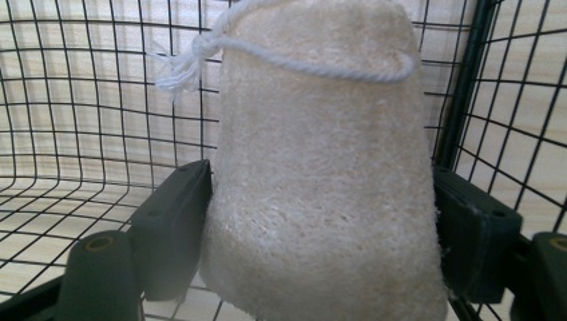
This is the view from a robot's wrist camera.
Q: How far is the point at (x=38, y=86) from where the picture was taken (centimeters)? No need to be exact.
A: Maybe 14 centimeters.
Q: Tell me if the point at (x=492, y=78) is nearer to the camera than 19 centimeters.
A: yes
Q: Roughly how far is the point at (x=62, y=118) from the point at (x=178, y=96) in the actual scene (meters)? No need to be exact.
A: Just about 0.07 meters.
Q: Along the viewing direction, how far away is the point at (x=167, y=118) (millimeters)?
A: Its depth is about 138 millimeters.
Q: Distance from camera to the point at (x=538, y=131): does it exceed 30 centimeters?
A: no
